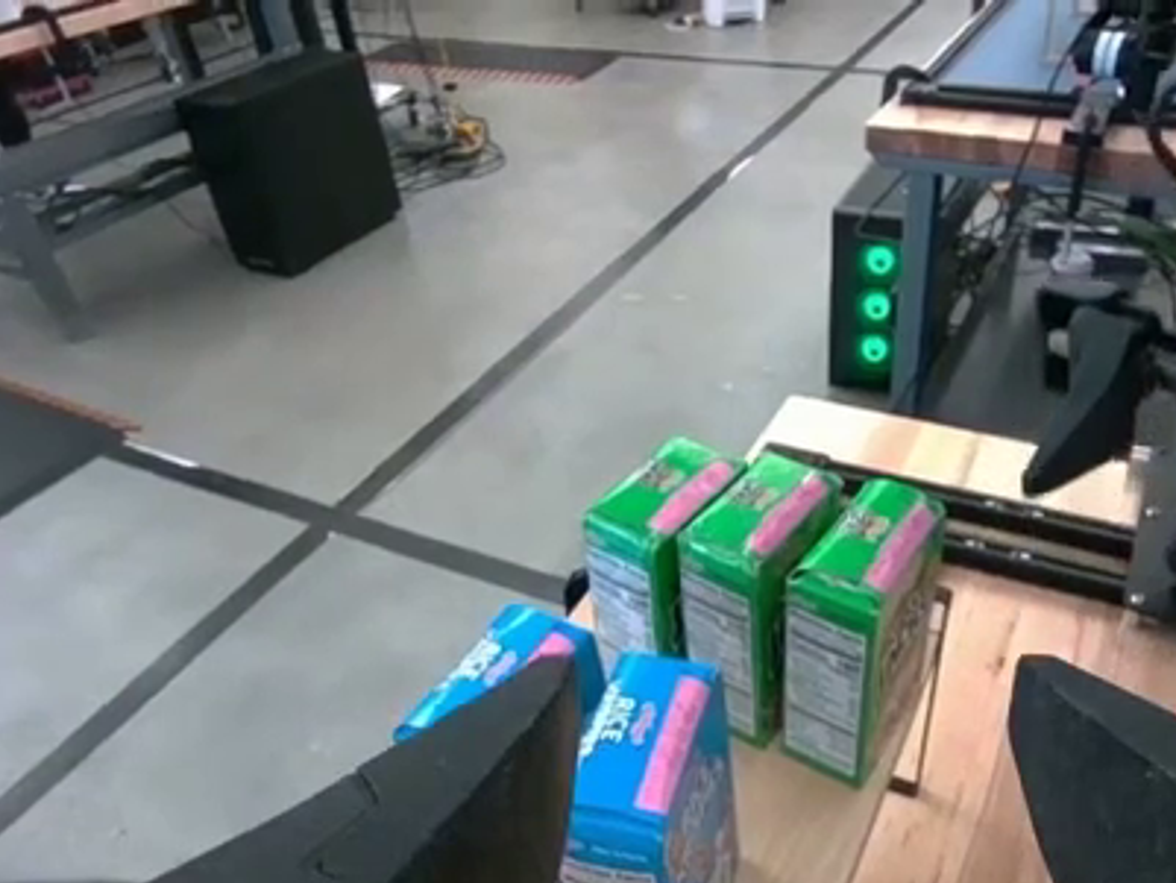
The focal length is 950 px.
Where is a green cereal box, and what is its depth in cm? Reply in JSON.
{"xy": [863, 582], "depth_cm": 37.1}
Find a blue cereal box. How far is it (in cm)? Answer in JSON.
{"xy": [646, 869], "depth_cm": 30.3}
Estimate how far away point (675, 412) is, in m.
2.50
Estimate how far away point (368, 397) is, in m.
2.62
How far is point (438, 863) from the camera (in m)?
0.07
